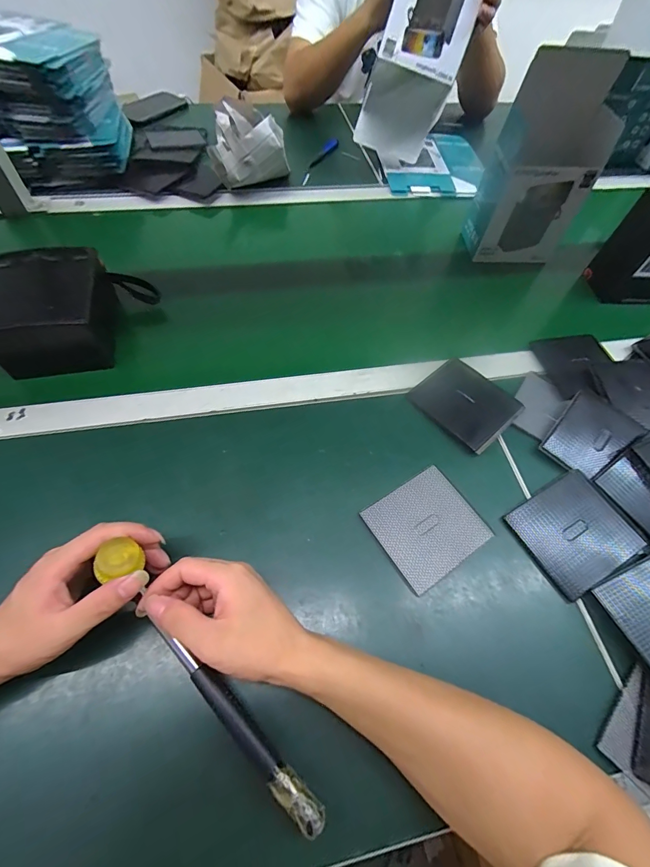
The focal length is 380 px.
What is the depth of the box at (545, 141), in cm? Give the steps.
Edges: (596, 48), (505, 263)
True size ≈ 34.8 cm
Size in the image = √((596 - 505)² + (263 - 48)²) = 233 px
Distance from the camera = focal length × true size / size in the image = 380 × 34.8 / 233 = 56.8 cm
